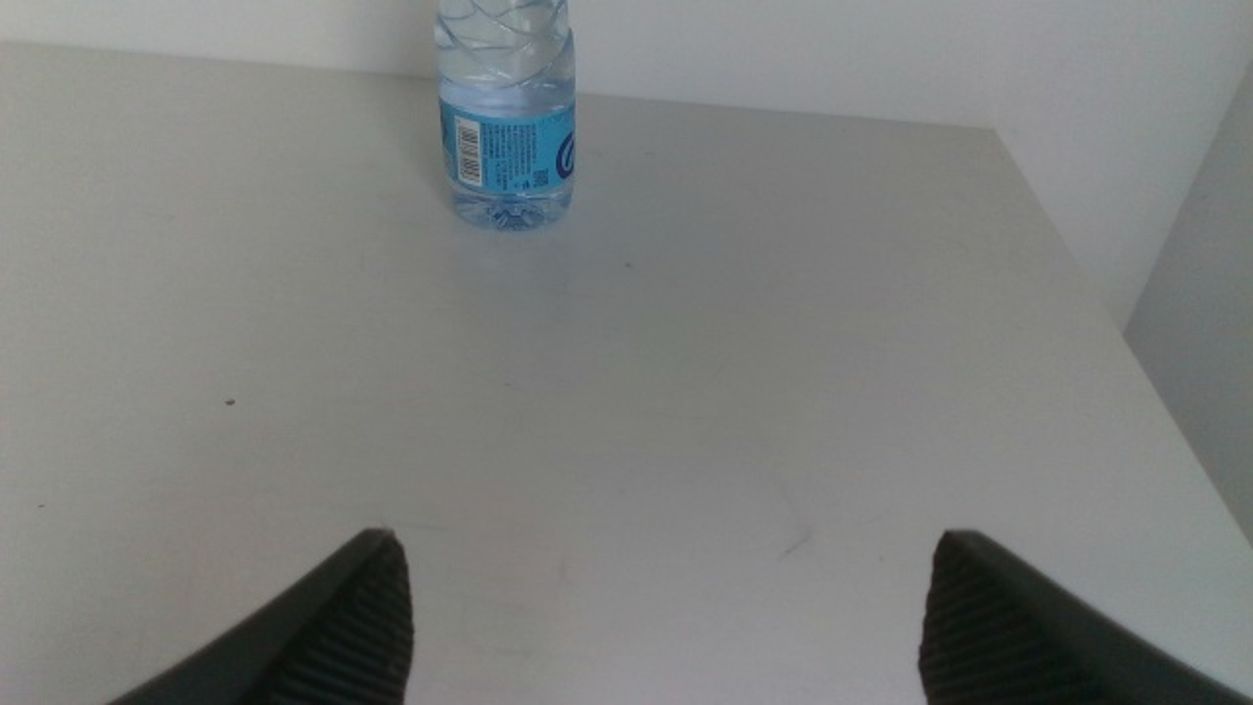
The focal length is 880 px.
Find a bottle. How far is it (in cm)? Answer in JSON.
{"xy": [502, 38], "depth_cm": 40.4}
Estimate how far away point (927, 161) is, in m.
0.58
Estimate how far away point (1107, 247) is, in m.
0.68
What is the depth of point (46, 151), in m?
0.50
